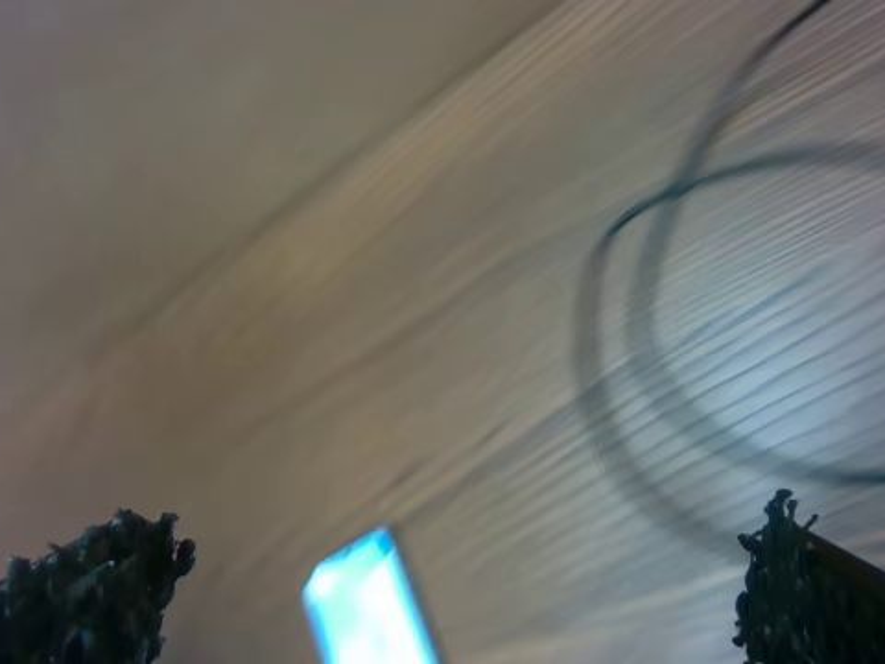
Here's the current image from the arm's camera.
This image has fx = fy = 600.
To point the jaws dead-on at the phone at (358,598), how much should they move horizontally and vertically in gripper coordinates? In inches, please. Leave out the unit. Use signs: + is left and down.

(2.8, 9.9)

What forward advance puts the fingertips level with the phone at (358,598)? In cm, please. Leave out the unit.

21.1

